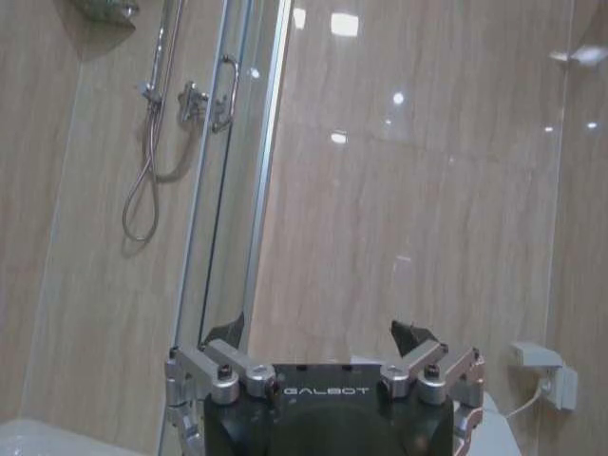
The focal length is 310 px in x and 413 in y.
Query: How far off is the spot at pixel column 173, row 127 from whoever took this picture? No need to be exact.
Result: 49 in.
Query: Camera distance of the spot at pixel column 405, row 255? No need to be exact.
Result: 45 in.
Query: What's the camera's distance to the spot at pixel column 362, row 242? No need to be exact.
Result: 45 in.
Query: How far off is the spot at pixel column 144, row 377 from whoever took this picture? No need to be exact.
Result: 45 in.
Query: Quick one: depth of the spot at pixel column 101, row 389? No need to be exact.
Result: 46 in.
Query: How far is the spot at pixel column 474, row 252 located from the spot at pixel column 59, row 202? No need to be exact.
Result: 65 in.
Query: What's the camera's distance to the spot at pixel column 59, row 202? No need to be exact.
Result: 50 in.
